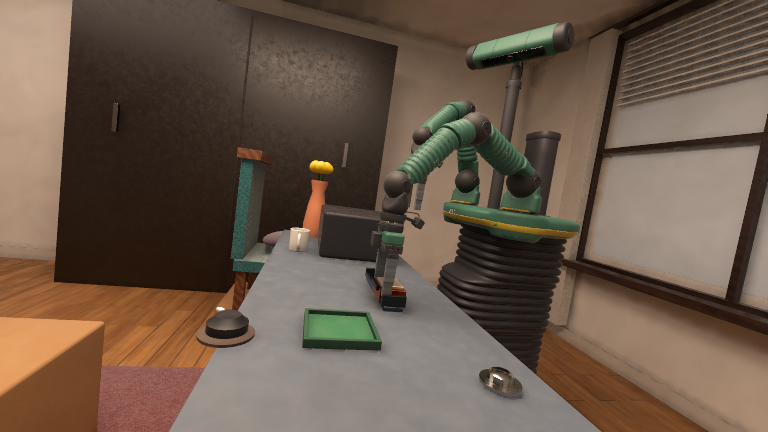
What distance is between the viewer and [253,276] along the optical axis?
7.242 ft

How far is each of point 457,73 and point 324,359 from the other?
3495mm

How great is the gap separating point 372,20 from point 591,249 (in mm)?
2822

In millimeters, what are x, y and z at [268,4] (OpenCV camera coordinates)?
(-1057, -1936, 2997)

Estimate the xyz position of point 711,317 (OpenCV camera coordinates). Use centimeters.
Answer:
(179.6, 55.7, 179.6)

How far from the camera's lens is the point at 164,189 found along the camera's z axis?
8.163 feet

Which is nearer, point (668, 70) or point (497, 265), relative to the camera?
point (497, 265)

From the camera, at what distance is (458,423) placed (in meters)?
0.430

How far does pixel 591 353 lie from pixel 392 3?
127.28 inches

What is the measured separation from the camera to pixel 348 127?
2.729 metres

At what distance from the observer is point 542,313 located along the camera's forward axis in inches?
51.14

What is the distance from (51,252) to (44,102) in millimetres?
1262

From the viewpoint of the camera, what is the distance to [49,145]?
2.760 meters

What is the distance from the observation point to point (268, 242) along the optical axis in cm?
190.5

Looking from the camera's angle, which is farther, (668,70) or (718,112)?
(668,70)

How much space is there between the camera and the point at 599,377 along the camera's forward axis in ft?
7.037

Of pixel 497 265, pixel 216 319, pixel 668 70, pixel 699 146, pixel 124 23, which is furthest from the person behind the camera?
pixel 124 23

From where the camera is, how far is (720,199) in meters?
1.818

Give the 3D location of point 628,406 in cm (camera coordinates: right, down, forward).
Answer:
(138.2, 107.7, 185.1)

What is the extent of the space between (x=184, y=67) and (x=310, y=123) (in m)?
0.978

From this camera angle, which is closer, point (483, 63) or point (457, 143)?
point (457, 143)

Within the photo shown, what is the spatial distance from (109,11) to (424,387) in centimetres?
317.0

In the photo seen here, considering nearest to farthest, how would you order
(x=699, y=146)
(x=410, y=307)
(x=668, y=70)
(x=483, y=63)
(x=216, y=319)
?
1. (x=216, y=319)
2. (x=410, y=307)
3. (x=483, y=63)
4. (x=699, y=146)
5. (x=668, y=70)
